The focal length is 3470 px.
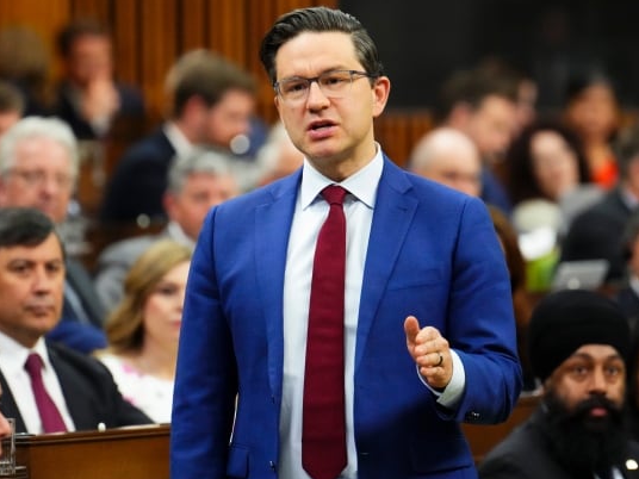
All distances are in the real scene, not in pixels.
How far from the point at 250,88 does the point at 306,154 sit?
9.97 m

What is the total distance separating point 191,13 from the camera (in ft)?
67.1

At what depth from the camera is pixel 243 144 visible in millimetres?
16985

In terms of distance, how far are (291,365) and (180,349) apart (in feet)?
1.05

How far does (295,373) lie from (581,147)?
13137 millimetres

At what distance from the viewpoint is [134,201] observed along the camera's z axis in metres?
15.9

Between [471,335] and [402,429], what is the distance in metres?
0.23

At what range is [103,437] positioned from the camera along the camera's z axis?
341 inches

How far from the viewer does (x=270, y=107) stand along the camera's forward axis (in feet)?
69.1

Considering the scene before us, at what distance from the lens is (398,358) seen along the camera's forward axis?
6.38 m

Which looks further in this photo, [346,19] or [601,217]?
[601,217]

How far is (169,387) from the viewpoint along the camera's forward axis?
1058cm

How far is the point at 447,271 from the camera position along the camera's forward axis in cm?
649

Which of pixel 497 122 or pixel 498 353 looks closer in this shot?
pixel 498 353

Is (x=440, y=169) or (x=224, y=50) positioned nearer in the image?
(x=440, y=169)

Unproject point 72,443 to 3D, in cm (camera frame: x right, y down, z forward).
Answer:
(-61, 50, 849)

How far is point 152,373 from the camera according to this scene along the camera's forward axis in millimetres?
10713

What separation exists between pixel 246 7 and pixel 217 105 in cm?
483

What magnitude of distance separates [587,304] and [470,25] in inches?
542

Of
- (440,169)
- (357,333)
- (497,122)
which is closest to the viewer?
(357,333)

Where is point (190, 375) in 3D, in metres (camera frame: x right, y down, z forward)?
(-0.25, 0.26, 6.61)

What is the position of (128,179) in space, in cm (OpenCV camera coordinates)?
(-88, -28, 1596)

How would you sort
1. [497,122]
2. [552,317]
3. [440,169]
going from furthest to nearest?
[497,122], [440,169], [552,317]
